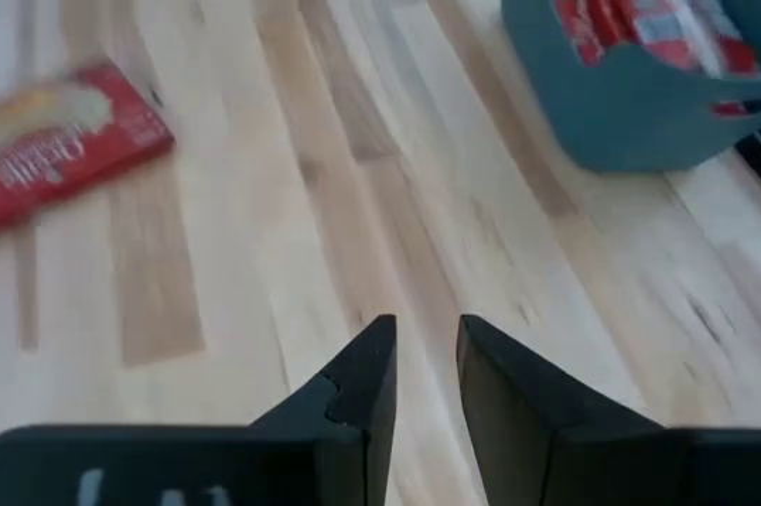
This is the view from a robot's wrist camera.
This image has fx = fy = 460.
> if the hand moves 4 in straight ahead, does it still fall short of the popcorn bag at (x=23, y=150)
Yes
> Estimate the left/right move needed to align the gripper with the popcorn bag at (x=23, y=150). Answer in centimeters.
Something like 25.5 cm left.
